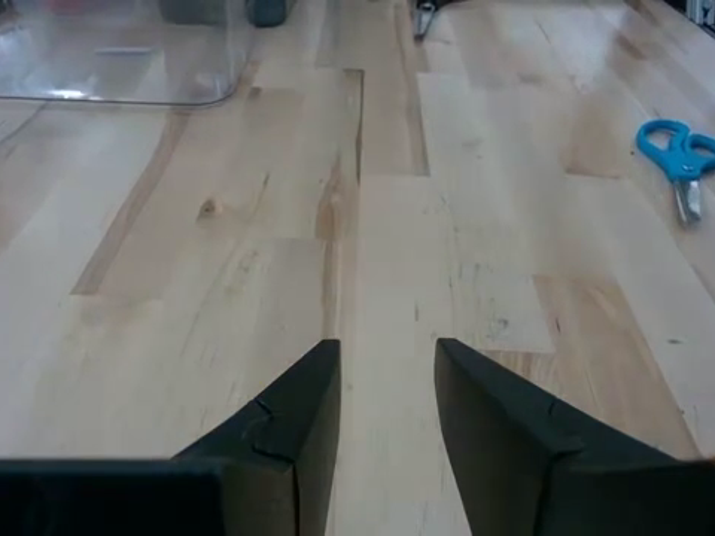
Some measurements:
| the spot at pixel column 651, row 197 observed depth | 0.29 meters |
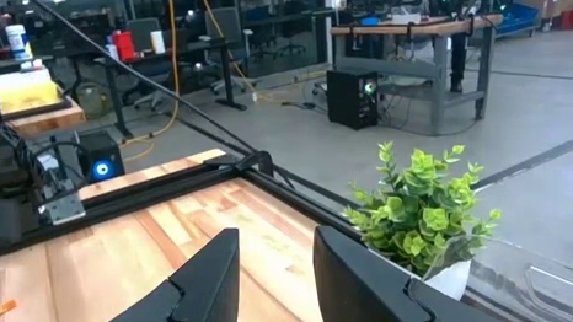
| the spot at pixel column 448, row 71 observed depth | 3.50 meters |
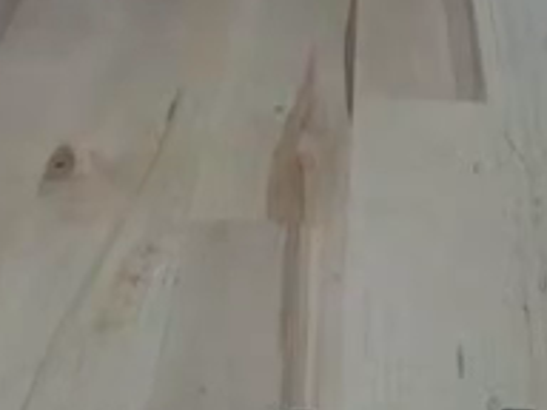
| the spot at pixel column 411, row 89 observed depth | 0.30 meters |
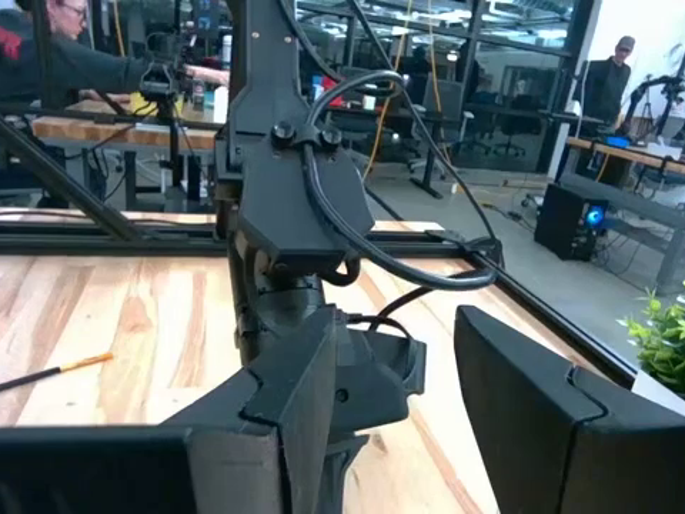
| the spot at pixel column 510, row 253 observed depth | 3.31 meters |
